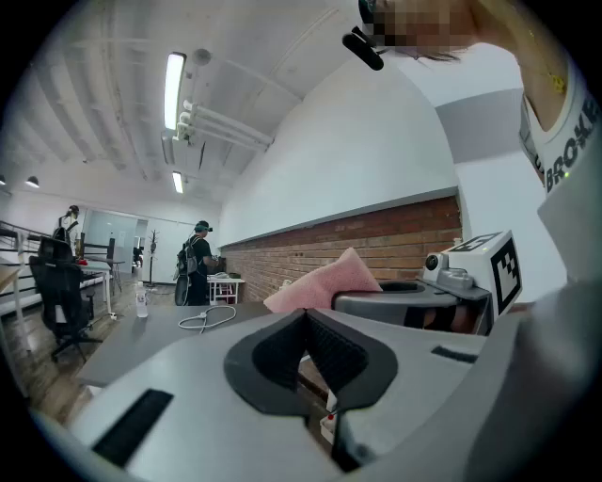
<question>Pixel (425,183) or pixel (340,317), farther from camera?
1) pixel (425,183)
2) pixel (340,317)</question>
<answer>1) pixel (425,183)</answer>
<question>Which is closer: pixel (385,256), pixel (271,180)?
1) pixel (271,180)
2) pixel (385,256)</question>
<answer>2) pixel (385,256)</answer>
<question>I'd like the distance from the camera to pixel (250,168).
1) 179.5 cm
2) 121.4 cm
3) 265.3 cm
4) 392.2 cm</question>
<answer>3) 265.3 cm</answer>
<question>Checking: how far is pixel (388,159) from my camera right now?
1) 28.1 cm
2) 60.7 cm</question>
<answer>2) 60.7 cm</answer>
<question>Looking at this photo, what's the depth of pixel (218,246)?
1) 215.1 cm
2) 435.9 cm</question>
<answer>2) 435.9 cm</answer>
